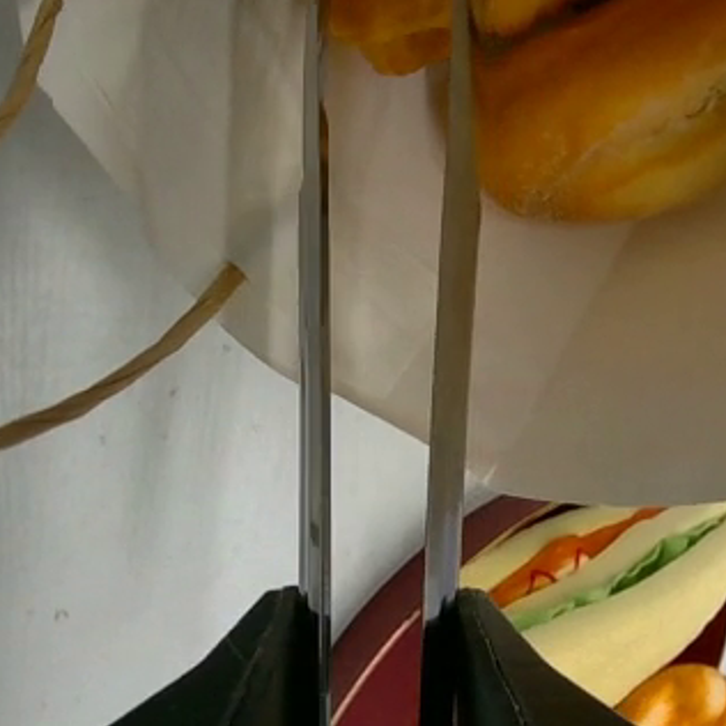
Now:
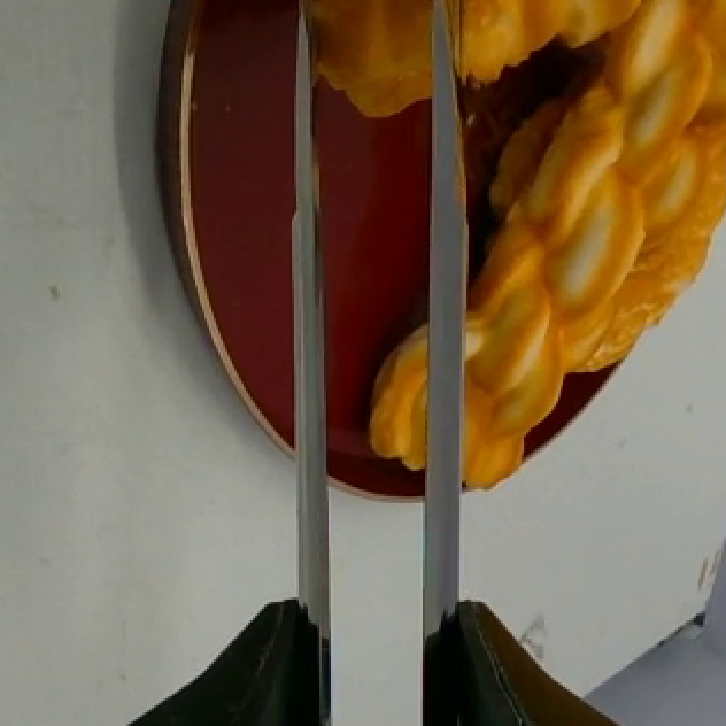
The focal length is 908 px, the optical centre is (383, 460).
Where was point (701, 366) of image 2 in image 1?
out of view
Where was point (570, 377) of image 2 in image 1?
out of view
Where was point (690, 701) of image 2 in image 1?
out of view
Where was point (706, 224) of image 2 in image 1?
out of view
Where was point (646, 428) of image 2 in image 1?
out of view
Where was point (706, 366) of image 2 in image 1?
out of view
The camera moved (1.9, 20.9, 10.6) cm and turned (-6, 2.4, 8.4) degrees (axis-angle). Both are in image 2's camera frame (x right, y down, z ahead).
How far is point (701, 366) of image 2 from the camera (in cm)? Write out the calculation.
In image 1: out of view, so can't triangulate
Depth by eye ≈ 58.7 cm
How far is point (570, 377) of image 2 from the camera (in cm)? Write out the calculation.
In image 1: out of view, so can't triangulate
Depth by eye ≈ 44.0 cm
